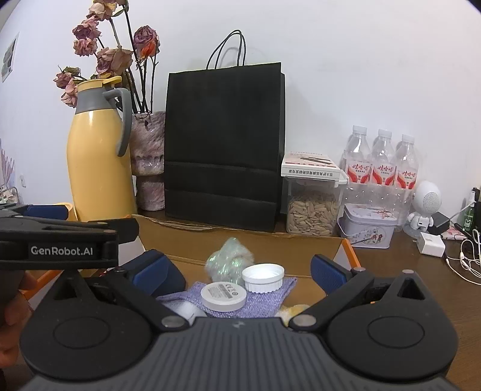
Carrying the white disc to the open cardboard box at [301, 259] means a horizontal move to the right in the frame.
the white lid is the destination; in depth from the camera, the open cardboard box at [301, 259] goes closer
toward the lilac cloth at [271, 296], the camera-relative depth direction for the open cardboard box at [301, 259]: closer
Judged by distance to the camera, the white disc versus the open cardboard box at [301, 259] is closer.
